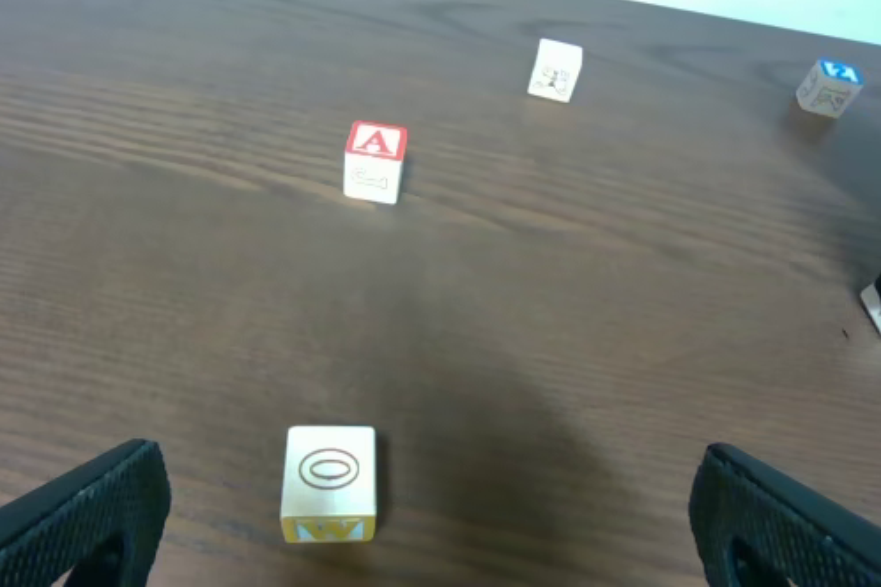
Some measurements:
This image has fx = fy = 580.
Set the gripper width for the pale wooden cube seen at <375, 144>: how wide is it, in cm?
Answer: 3cm
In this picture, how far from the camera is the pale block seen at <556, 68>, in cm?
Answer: 39cm
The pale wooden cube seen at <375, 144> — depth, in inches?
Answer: 12in
